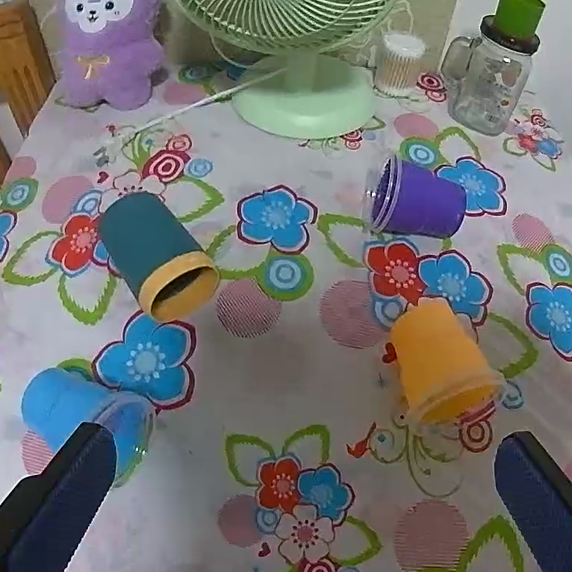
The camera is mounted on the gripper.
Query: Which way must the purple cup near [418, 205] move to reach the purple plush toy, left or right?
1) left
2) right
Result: 1) left
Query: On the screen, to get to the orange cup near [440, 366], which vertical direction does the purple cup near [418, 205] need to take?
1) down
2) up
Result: 1) down
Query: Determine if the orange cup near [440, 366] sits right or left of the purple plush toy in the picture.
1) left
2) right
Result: 2) right
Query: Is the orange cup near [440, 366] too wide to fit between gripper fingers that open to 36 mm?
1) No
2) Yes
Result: 2) Yes
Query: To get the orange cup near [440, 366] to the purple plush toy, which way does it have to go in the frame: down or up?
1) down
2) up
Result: 2) up
